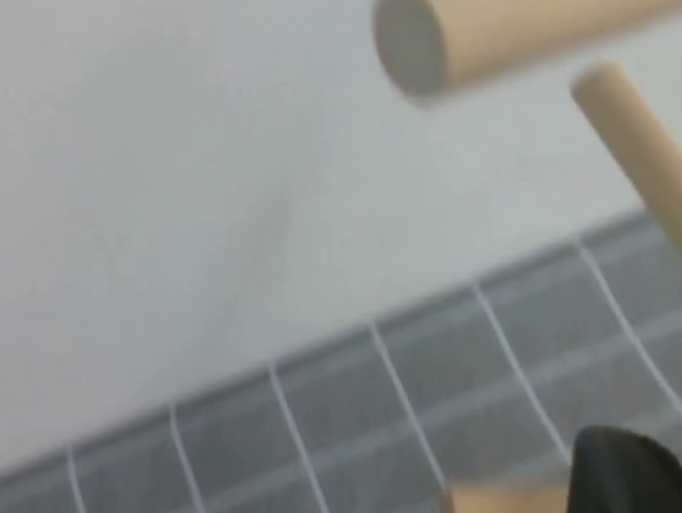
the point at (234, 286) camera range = 42.2 cm
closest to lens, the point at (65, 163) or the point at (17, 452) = the point at (65, 163)
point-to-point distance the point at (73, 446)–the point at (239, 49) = 21.3 cm
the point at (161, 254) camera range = 39.6 cm
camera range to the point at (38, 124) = 33.7 cm
